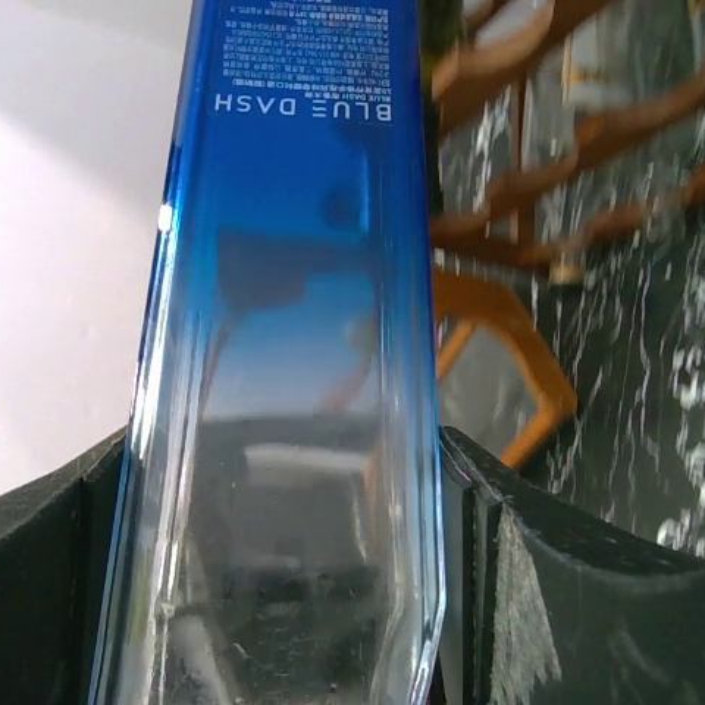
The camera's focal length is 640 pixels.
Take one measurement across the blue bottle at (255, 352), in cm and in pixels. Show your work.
True size ≈ 5.8 cm
Edges: (141, 352), (432, 352)
Size in pixels = 432 - 141 = 291 px
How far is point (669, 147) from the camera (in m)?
0.500
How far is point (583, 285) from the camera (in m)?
0.597
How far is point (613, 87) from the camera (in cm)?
52.7
